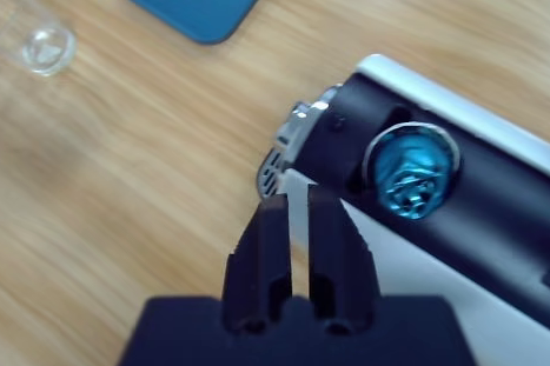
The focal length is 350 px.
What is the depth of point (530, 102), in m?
0.348
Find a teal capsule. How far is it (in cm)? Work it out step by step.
Pixel: (413, 171)
Opposite edges: (388, 211), (432, 123)
Size in pixels = sqrt((432 - 388)^2 + (211 - 123)^2) = 98 px
Physical size: about 3.6 cm
Depth = focal length * physical size / size in pixels = 350 * 3.6 / 98 = 12.9 cm
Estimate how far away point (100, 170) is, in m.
0.394
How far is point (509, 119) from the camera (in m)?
0.349
